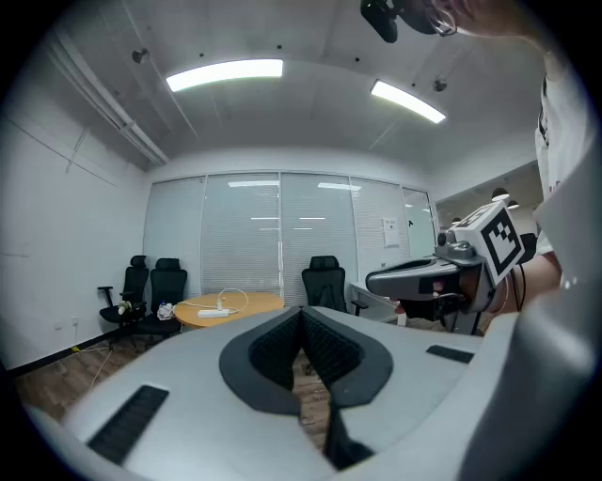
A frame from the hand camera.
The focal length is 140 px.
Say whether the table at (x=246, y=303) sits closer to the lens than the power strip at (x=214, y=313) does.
No
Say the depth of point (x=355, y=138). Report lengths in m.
The depth is 2.16 m.
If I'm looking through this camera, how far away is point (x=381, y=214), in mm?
About 2048 mm.
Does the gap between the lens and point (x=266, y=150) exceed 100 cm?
Yes
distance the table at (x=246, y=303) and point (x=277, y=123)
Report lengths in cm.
About 268 cm apart.
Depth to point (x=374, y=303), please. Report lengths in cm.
I'd estimate 185 cm.
